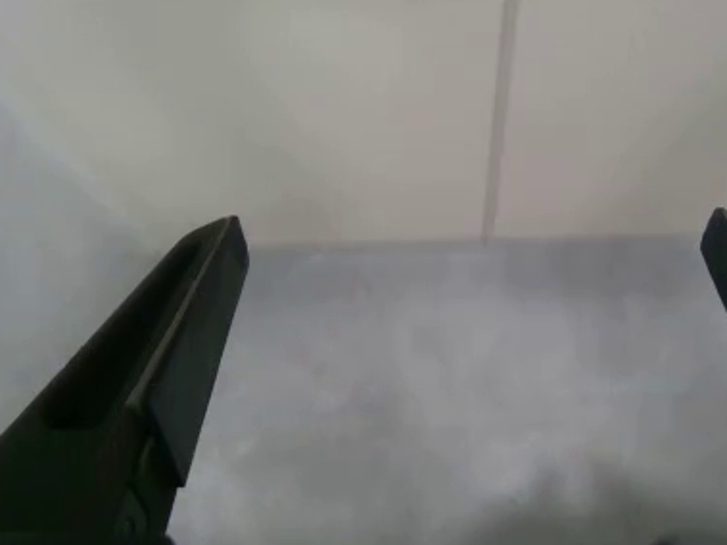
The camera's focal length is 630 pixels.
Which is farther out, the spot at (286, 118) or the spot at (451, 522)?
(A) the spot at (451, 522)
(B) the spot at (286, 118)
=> A
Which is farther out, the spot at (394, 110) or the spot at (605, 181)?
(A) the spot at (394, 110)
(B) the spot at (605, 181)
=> B
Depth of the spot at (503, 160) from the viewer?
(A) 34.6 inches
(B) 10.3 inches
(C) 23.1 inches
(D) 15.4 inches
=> C
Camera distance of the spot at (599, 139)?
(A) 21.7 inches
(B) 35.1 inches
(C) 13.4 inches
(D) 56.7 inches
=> A
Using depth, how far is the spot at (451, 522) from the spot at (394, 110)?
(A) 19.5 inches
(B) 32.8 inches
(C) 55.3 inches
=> A
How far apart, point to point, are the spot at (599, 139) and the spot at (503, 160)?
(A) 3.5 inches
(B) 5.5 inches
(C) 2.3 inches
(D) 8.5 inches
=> A
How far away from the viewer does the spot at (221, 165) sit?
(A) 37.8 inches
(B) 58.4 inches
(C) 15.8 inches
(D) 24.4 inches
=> D
